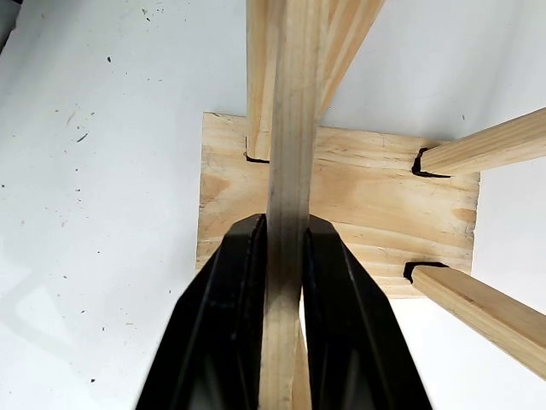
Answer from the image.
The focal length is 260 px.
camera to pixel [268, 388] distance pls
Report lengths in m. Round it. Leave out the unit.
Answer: 0.10
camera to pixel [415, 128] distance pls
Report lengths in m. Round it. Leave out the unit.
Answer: 0.21
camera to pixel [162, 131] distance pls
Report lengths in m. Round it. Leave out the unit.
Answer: 0.19
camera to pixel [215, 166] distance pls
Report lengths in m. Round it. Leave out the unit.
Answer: 0.18
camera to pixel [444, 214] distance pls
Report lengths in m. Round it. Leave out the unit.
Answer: 0.21
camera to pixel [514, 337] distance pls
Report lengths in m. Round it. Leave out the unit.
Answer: 0.13
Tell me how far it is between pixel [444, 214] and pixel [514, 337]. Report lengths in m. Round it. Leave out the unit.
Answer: 0.10
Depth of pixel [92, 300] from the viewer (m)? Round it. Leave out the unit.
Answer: 0.19
